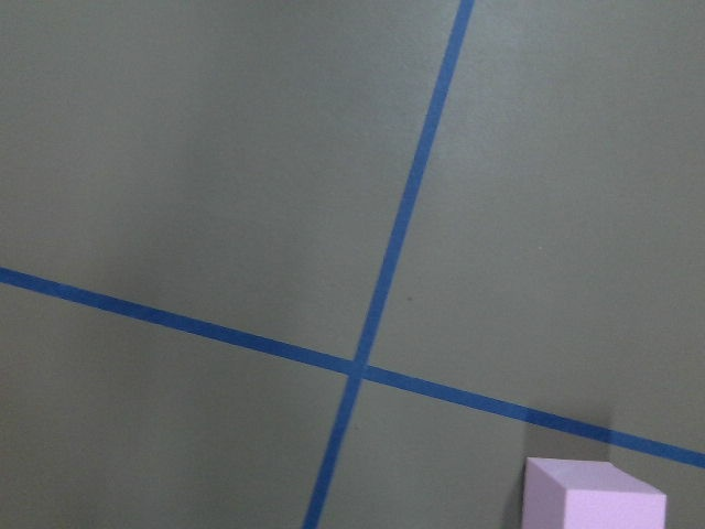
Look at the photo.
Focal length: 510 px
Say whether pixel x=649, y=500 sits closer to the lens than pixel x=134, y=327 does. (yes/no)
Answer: yes
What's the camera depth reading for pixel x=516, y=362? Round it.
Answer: 36 centimetres
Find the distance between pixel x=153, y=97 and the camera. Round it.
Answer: 35 centimetres
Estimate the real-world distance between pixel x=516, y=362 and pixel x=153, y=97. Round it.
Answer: 31 centimetres
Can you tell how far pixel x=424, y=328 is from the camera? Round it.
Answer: 35 centimetres
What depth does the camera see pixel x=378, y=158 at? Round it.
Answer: 36 centimetres
